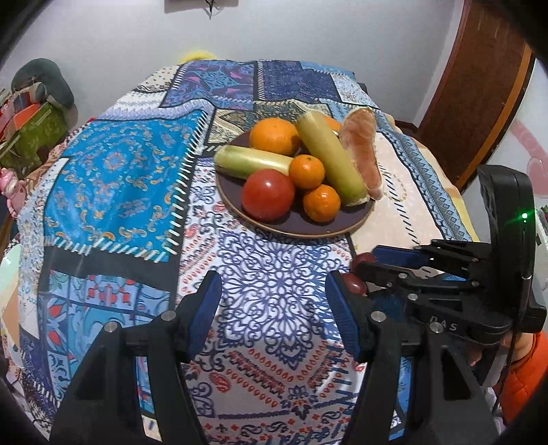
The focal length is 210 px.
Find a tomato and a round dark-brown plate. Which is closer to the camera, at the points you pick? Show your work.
Tomato: pixel (267, 192), depth ~ 17.7 cm
Round dark-brown plate: pixel (295, 224), depth ~ 20.5 cm
Compare the depths: 17.7 < 20.5
Closer: tomato
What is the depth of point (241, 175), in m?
0.217
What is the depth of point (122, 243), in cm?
16.7
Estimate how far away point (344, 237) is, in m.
0.209
